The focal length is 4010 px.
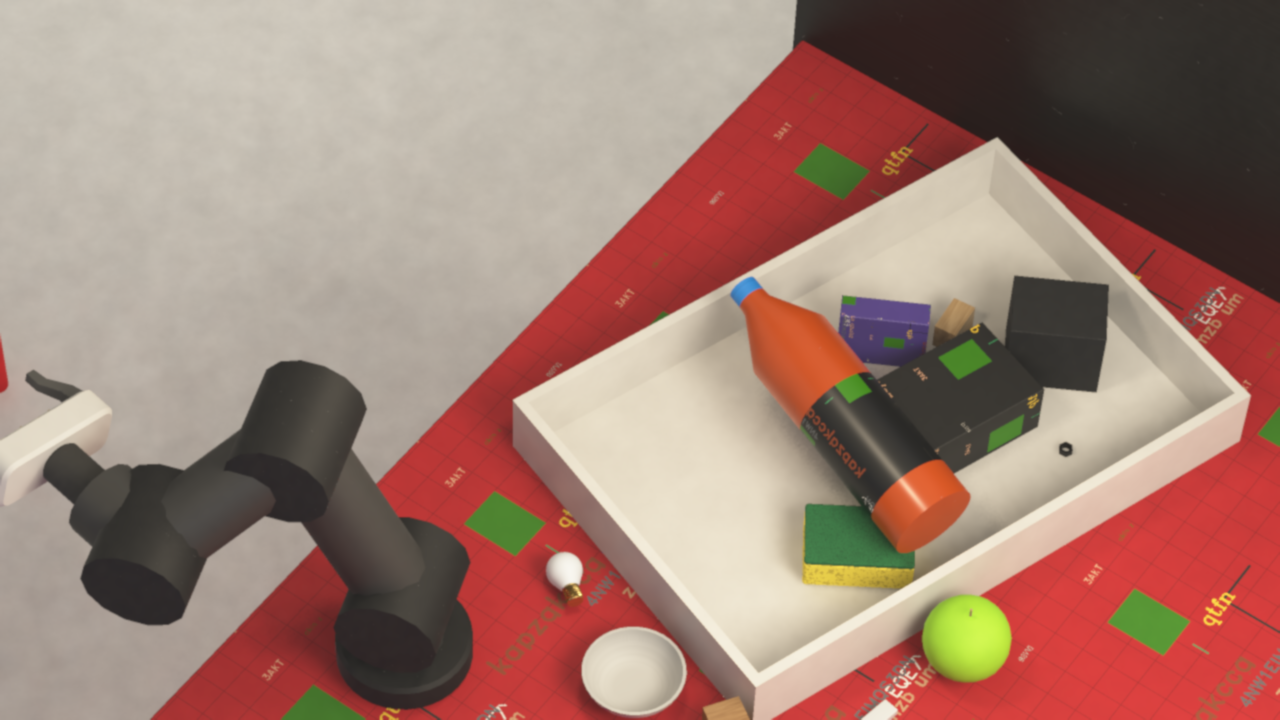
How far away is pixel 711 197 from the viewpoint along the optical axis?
163.62 inches

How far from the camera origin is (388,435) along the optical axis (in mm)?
4726

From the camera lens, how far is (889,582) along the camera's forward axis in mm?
3851

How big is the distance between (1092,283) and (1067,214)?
10.3 cm

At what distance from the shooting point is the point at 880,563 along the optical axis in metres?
3.829

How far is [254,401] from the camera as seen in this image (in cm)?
357.2

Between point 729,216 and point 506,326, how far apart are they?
2.432 feet

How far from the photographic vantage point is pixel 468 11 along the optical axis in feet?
16.857

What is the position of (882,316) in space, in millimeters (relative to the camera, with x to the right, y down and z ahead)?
(240, -43, 3970)

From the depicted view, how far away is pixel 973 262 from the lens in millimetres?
4108

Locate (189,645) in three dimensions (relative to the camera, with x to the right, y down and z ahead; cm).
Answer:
(-51.0, 32.3, 454.0)

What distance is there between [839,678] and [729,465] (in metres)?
0.265

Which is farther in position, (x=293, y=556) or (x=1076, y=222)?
(x=293, y=556)

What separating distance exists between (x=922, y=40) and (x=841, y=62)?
0.136 m

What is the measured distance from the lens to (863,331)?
3985 millimetres

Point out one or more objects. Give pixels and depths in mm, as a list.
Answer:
- bulb (566,576): 3828 mm
- box (884,329): 3978 mm

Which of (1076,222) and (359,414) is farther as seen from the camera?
(1076,222)

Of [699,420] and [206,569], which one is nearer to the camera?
[699,420]
